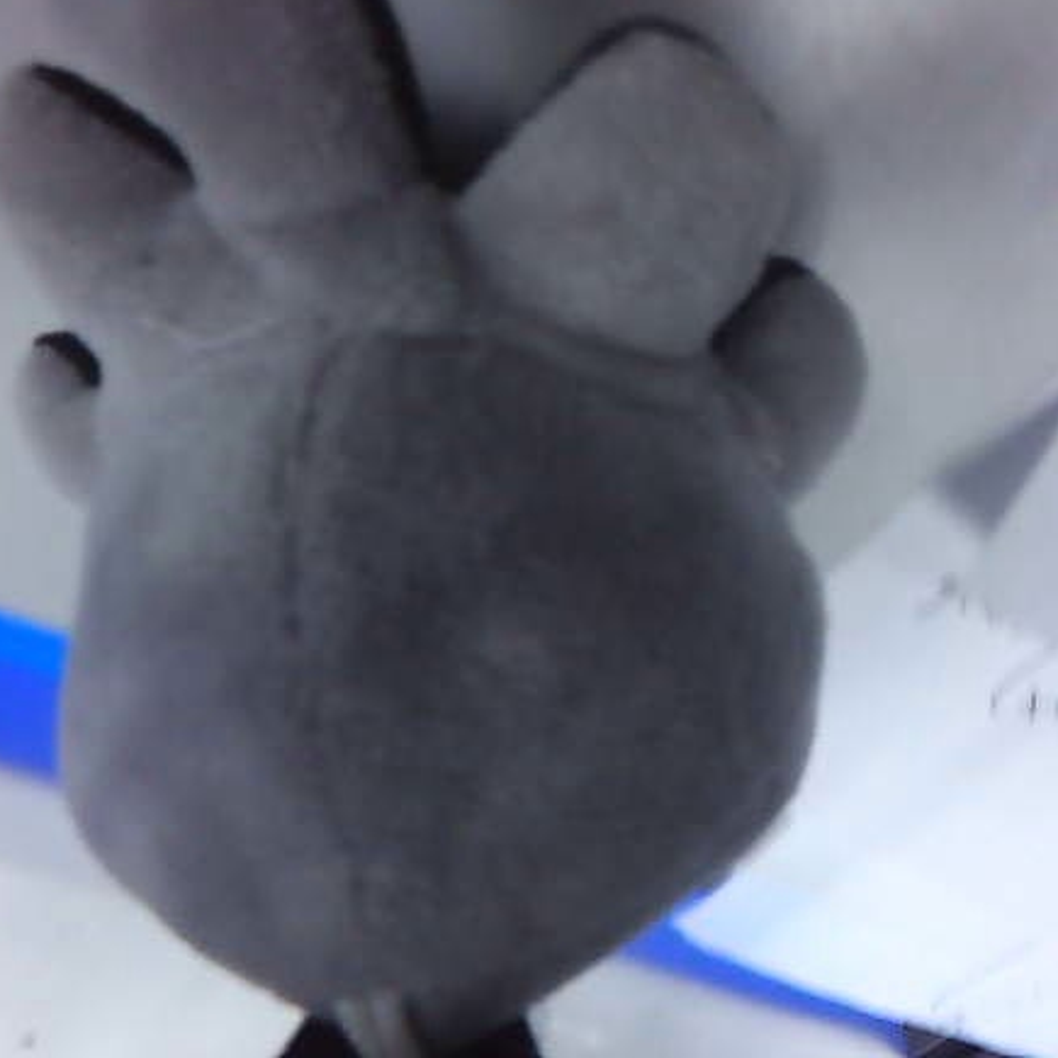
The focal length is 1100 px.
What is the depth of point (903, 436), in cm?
12.8
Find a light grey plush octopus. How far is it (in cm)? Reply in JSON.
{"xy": [434, 594], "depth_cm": 7.2}
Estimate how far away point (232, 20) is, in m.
0.081
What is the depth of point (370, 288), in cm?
8.0
